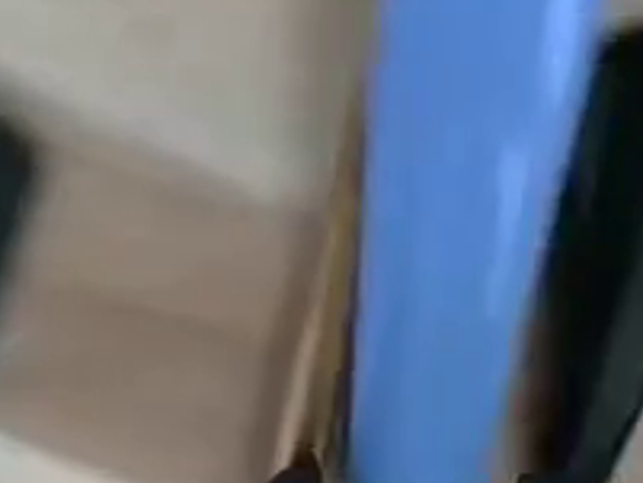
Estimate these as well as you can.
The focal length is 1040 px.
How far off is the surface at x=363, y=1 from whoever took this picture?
roughly 3.4 inches
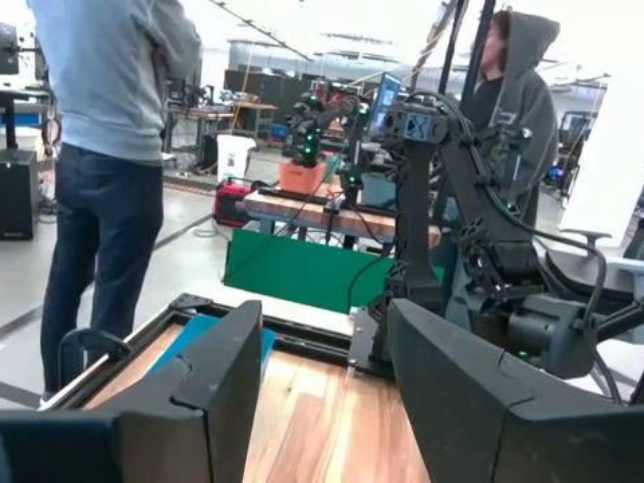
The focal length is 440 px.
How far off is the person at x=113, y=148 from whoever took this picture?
roughly 46.0 inches
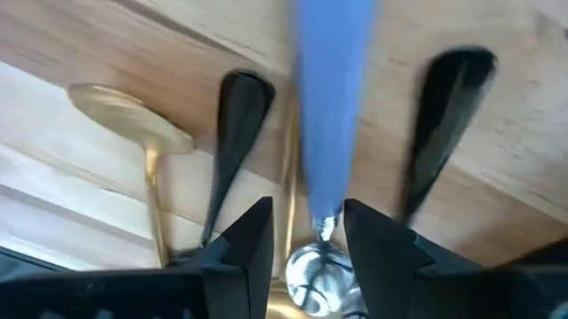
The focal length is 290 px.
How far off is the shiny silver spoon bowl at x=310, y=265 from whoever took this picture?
roughly 5.1 inches
